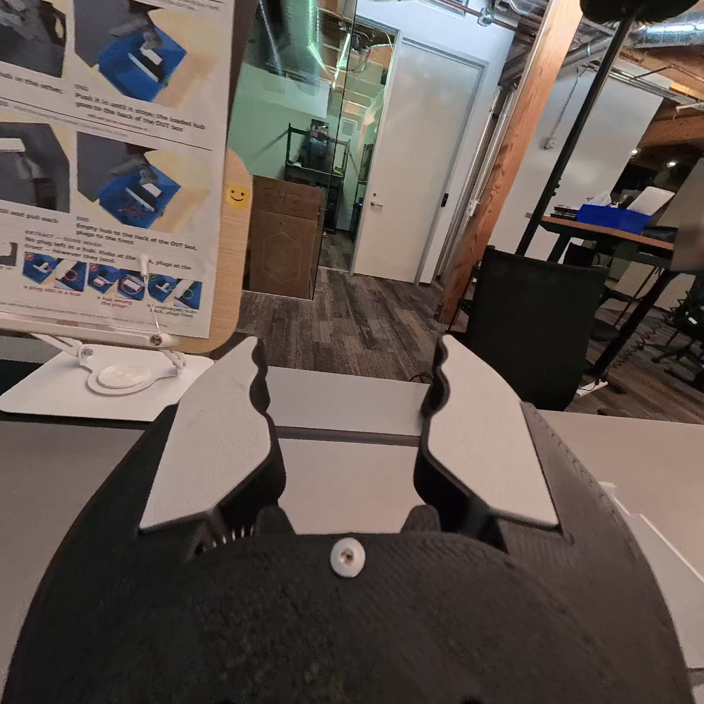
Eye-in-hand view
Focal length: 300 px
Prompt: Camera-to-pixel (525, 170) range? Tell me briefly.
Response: It's about 13.6 ft away.

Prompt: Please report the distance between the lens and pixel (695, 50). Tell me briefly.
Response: It's 9.9 ft away.

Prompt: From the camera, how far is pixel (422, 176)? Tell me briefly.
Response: Looks like 11.8 ft.

